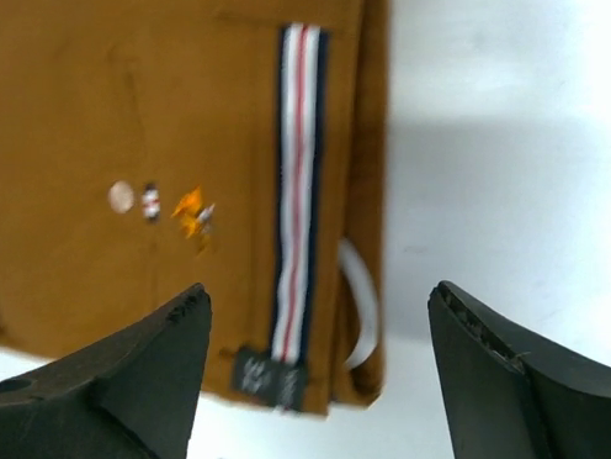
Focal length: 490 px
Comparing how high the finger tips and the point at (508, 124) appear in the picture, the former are lower.
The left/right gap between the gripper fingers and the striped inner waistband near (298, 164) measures 0.4 centimeters left.
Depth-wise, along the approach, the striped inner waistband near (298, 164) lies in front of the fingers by 5.1 centimeters.
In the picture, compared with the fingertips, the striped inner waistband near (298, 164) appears higher.
